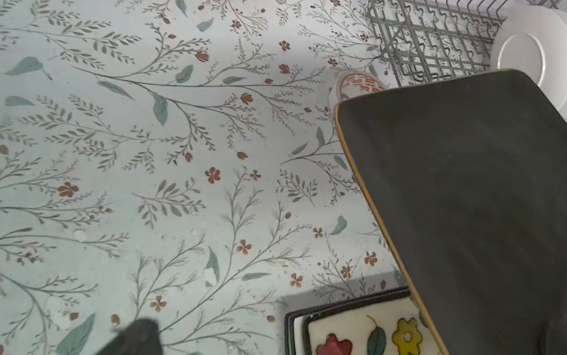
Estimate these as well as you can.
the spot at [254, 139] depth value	0.50 metres
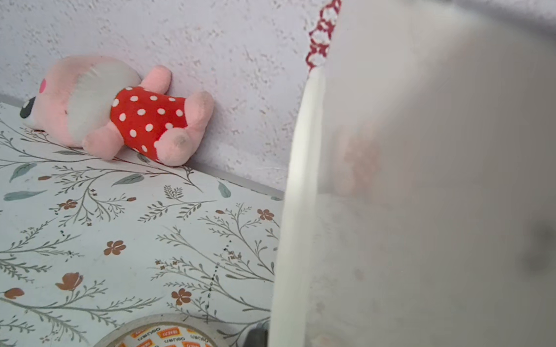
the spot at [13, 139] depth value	0.38 metres
